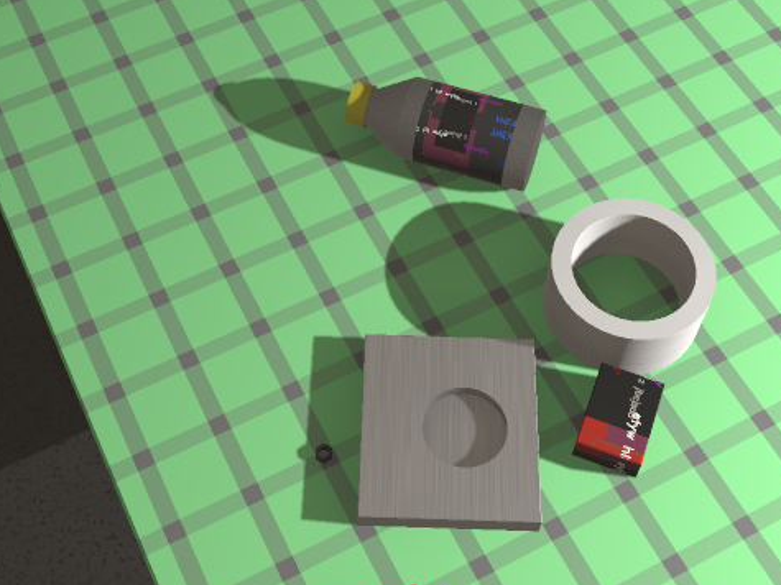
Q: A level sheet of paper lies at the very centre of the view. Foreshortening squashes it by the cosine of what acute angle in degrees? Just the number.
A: 29
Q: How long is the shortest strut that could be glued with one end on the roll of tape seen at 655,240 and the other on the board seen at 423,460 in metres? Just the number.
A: 0.018
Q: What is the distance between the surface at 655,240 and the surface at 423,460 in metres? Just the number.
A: 0.209
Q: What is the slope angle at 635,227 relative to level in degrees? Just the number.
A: 90
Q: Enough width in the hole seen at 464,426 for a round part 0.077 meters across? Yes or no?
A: No.
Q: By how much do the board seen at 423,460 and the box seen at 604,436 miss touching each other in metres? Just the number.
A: 0.021
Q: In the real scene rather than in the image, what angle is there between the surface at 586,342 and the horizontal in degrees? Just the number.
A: 90
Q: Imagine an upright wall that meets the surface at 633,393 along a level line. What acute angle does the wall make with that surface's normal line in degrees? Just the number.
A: 0
